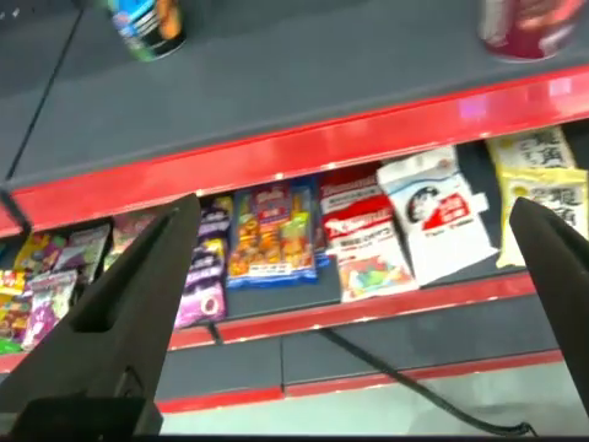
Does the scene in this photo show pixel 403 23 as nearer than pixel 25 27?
Yes

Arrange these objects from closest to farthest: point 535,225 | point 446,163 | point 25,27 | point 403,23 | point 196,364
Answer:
point 535,225 → point 403,23 → point 25,27 → point 446,163 → point 196,364

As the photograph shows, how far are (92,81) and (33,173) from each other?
0.122 metres

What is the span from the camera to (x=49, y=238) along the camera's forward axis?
92.6 centimetres

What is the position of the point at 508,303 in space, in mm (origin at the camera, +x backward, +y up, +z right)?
(-961, -207, 533)

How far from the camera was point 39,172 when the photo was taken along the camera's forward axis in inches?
14.92

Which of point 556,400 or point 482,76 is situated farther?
point 556,400

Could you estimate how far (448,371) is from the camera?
951 mm

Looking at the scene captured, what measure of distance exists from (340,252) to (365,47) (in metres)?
0.396

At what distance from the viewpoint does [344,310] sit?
26.55 inches

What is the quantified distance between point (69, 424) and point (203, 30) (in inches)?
17.37

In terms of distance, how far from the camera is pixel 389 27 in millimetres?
352

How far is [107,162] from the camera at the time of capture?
35.8 cm

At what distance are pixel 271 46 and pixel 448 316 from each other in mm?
832

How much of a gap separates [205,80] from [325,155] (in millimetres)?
143

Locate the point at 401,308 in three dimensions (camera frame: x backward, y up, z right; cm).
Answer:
(-67.4, -15.0, 18.4)

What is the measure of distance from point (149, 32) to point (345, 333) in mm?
834

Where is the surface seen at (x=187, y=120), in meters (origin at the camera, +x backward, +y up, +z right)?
(-0.357, 0.085, -0.091)

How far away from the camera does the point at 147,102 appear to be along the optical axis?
1.283 ft

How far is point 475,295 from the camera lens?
2.135 ft

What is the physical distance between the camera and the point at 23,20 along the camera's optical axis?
565 millimetres

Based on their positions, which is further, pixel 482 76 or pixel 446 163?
pixel 446 163

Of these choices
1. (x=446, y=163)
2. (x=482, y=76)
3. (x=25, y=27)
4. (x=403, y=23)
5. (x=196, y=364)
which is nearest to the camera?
(x=482, y=76)
